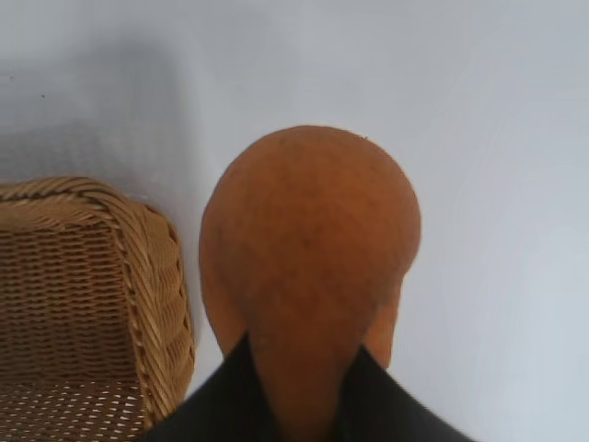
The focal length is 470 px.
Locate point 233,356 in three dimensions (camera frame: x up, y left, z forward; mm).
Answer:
(-27, 12, 89)

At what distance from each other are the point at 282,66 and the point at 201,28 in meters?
0.063

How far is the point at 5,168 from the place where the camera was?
14.28 inches

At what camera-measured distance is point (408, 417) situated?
2.79 inches

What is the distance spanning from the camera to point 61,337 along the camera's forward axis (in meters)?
0.364

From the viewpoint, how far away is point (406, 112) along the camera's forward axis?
0.295 m

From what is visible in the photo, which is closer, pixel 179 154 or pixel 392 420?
pixel 392 420

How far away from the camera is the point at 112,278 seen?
347mm

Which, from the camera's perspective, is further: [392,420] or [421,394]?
[421,394]

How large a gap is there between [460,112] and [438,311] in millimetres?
126

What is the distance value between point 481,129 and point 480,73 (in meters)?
0.033

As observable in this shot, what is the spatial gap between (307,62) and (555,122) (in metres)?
0.152

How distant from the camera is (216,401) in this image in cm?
7.4

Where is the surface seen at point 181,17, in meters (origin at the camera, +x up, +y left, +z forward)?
(0.131, 0.078, 0.321)

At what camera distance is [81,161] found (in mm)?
349

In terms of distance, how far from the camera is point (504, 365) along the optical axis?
0.980ft

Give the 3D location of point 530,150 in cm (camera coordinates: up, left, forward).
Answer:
(3.6, -13.8, 28.1)

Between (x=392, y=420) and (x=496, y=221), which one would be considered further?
(x=496, y=221)

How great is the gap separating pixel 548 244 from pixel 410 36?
15.0 cm

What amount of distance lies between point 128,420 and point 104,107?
0.221 metres

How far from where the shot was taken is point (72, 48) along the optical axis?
1.118 feet
